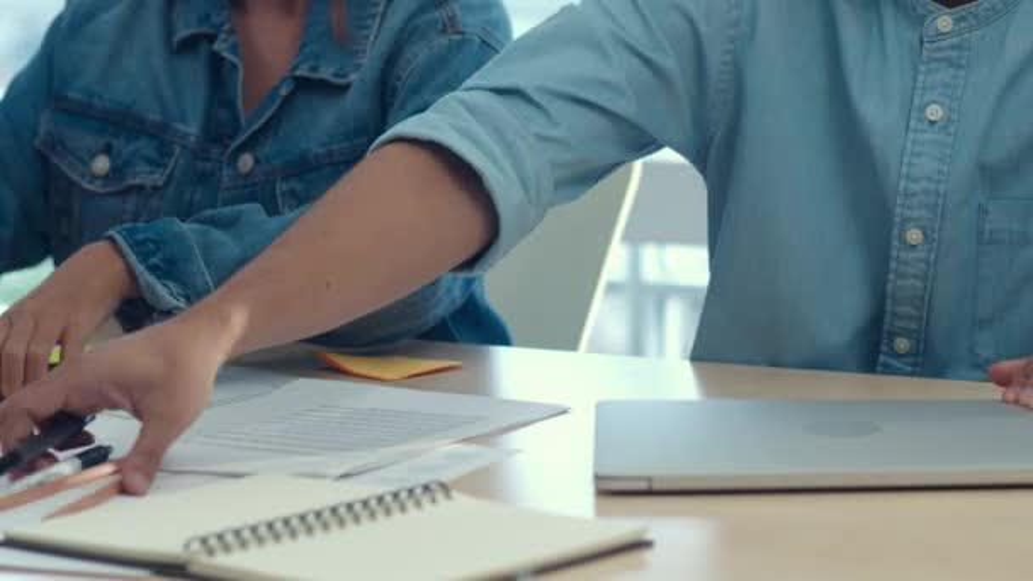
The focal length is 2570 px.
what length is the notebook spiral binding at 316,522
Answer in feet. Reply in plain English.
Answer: The overall length of the notebook spiral binding at 316,522 works out to 0.6 feet.
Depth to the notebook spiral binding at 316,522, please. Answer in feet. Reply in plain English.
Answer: The notebook spiral binding at 316,522 sits 5.5 feet from the camera.
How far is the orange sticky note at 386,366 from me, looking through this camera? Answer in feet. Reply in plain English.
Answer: In this image, the depth of the orange sticky note at 386,366 is roughly 8.0 feet.
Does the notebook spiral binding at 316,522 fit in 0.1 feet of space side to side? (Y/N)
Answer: Y
